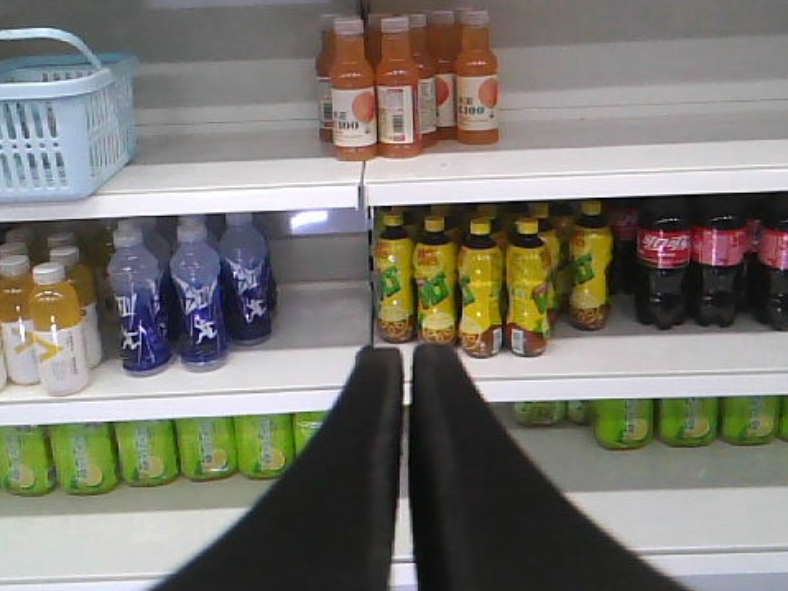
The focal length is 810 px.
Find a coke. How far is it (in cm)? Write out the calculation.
Position in the image: (662, 242)
Edges: (639, 262), (689, 263)
Size in the image = √((689 − 639)² + (263 − 262)²) = 50 px
Physical size ≈ 7.2 cm
Distance from the camera = focal length × physical size / size in the image = 810 × 7.2 / 50 = 116.6 cm
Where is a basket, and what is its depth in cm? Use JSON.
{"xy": [45, 129], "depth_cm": 98.4}
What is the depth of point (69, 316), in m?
1.129
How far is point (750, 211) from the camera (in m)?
1.248
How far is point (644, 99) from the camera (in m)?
1.368
